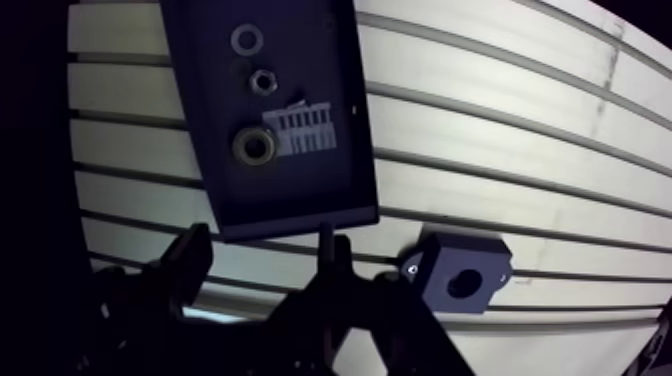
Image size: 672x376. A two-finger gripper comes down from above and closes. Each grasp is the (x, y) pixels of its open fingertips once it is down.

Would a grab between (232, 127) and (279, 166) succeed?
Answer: Yes

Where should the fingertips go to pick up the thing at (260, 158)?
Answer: [[225, 128], [290, 160]]

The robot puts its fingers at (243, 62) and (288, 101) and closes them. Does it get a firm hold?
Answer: Yes

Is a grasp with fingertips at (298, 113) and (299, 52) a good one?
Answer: No

